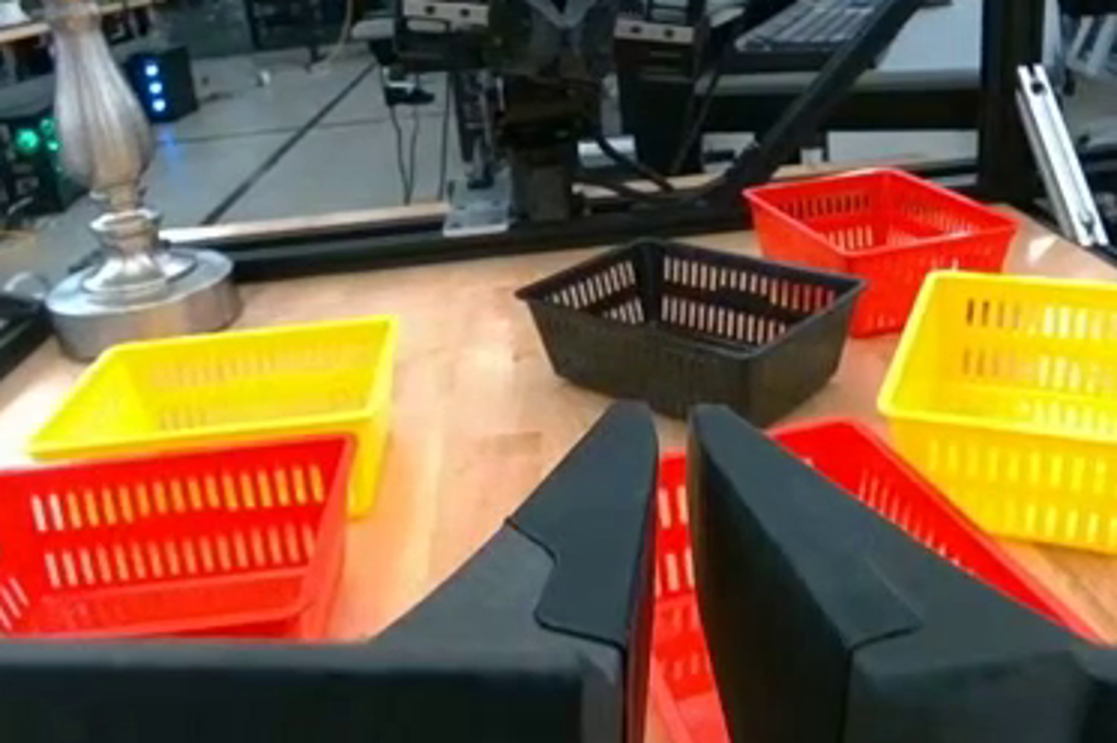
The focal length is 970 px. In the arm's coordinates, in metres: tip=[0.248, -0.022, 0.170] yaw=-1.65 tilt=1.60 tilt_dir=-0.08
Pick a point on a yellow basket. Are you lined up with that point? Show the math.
Yellow basket: pixel (1076, 447)
Spot straight below the gripper: below the picture
Gap right in the picture ≈ 0.154 m
Gap up in the picture ≈ 0.208 m
Picture right, in the arm's axes = (cos(yaw), sin(yaw)) = (cos(-1.65), sin(-1.65)) = (-0.079, -0.997)
Picture up, in the arm's axes = (-sin(yaw), cos(yaw)) = (0.997, -0.079)
Move = gap right × picture right + gap up × picture up = 0.154 × (-0.079, -0.997) + 0.208 × (0.997, -0.079) = (0.195, -0.170) m
Target = tip + move = (0.248, -0.022) + (0.195, -0.170) = (0.443, -0.192) m
Distance to move = √(0.195² + (-0.170)²) = 0.259 m
Lined up (within 0.02 m)? 0.259 ≥ 0.02, so no
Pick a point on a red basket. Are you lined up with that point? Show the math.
Red basket: pixel (190, 543)
Spot straight below the gripper: below the picture
Gap right in the picture ≈ -0.180 m
Gap up in the picture ≈ 0.235 m
Picture right, in the arm's axes = (cos(yaw), sin(yaw)) = (cos(-1.65), sin(-1.65)) = (-0.079, -0.997)
Picture up, in the arm's axes = (-sin(yaw), cos(yaw)) = (0.997, -0.079)
Move = gap right × picture right + gap up × picture up = -0.180 × (-0.079, -0.997) + 0.235 × (0.997, -0.079) = (0.249, 0.161) m
Target = tip + move = (0.248, -0.022) + (0.249, 0.161) = (0.497, 0.139) m
Distance to move = √(0.249² + 0.161²) = 0.297 m
Lined up (within 0.02 m)? 0.297 ≥ 0.02, so no
